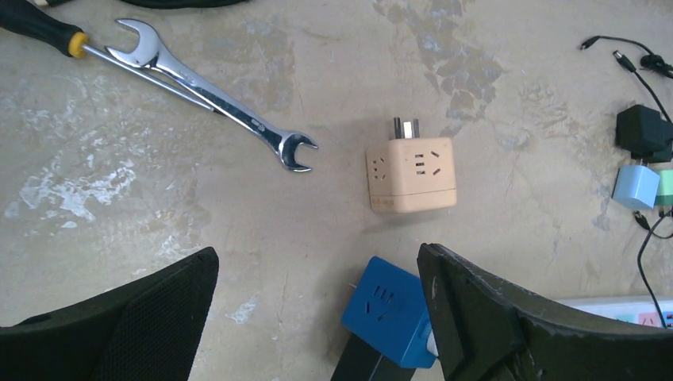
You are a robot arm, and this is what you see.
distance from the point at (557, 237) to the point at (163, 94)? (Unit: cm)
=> Approx. 42.2 centimetres
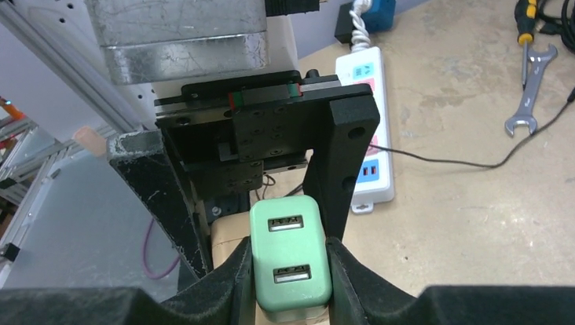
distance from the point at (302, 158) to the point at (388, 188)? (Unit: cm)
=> Approx. 21.9 centimetres
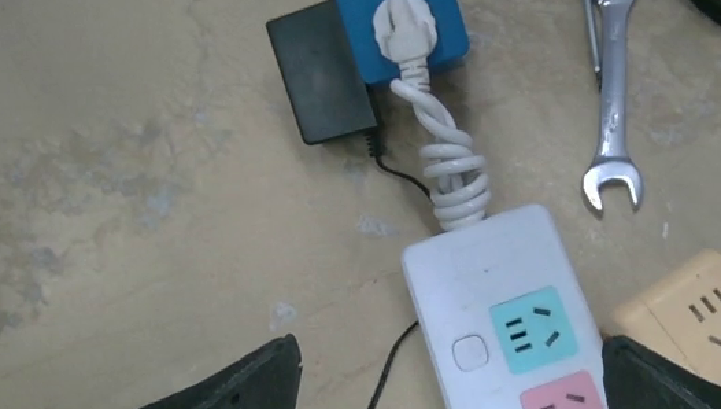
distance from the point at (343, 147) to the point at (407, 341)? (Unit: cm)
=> Approx. 12.4 centimetres
